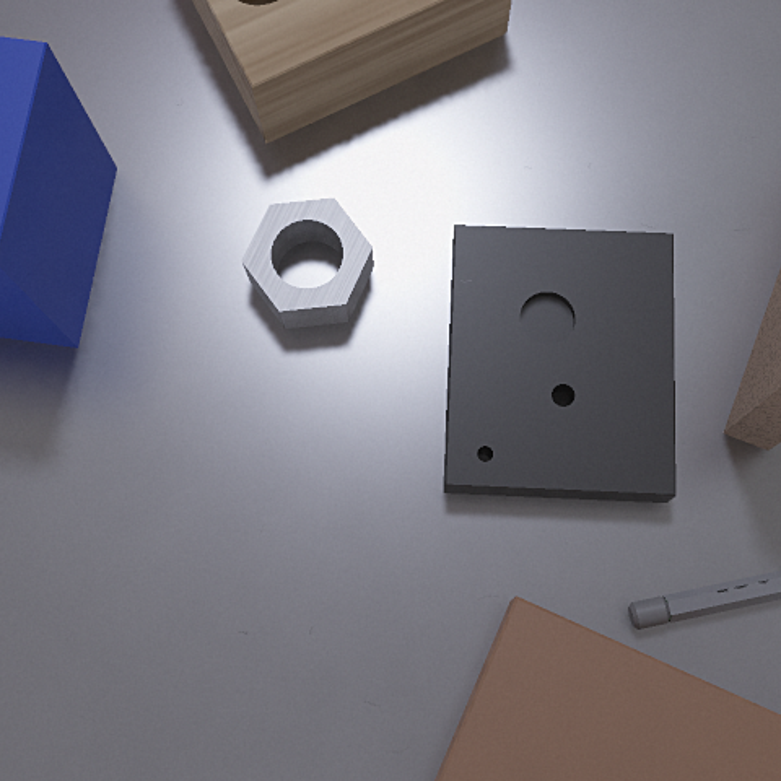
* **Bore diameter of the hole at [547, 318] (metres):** 0.016 m
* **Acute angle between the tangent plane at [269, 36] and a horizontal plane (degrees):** 0 degrees
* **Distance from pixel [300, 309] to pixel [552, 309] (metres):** 0.071 m
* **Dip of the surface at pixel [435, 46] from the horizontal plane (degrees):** 90 degrees
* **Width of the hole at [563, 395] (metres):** 0.007 m
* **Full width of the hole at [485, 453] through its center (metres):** 0.004 m
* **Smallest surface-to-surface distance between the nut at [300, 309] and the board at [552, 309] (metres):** 0.023 m
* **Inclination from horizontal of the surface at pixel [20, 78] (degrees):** 0 degrees
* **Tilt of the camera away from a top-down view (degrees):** 14 degrees
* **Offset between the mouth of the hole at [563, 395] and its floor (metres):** 0.009 m
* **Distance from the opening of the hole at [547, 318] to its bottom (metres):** 0.004 m
